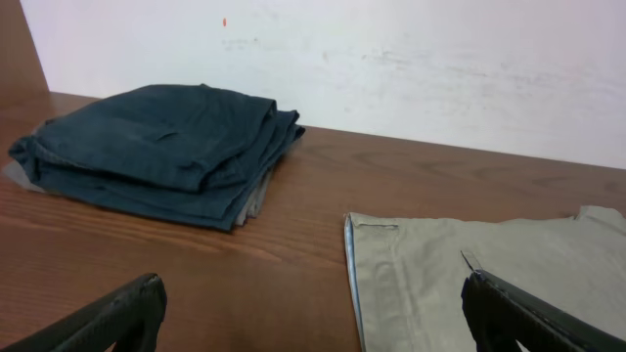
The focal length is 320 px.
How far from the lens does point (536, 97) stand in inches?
21.66

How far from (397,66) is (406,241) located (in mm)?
333

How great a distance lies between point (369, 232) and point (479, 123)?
1.253 feet

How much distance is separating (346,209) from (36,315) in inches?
12.06

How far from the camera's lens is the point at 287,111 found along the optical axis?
49.9 cm

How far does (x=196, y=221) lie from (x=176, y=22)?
14.80 inches

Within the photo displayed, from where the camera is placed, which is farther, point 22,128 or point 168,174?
point 22,128

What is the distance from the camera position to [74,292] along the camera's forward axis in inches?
10.24

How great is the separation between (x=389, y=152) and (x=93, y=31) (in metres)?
0.555

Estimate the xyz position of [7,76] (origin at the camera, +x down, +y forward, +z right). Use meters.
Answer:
(-0.171, 0.540, -0.528)

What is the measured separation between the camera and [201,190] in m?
0.351

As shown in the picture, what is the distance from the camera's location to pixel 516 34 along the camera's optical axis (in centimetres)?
50.1

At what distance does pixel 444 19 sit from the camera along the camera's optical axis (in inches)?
19.51

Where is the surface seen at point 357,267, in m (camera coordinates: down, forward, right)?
(0.087, 0.302, 0.040)

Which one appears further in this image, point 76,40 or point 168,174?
point 76,40

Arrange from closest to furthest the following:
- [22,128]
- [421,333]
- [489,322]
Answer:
1. [489,322]
2. [421,333]
3. [22,128]

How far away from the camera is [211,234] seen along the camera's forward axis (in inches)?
13.24

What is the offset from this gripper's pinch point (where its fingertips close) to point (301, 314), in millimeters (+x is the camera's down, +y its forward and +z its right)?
(83, 174, -11)

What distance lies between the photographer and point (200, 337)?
0.241 meters

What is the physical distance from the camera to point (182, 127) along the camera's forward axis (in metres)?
0.432

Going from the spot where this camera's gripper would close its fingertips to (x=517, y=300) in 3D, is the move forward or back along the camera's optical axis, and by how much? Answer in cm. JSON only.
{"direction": "back", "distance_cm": 2.0}

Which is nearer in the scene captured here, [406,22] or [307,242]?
[307,242]

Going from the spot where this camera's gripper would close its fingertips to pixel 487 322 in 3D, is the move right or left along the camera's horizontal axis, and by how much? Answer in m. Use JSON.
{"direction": "right", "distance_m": 0.046}

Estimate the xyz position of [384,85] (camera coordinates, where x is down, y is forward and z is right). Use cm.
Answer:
(-16.0, 55.7, 12.2)

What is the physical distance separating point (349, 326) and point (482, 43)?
485 millimetres

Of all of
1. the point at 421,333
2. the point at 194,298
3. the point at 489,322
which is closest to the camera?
the point at 489,322

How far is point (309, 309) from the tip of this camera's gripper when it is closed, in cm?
19.7
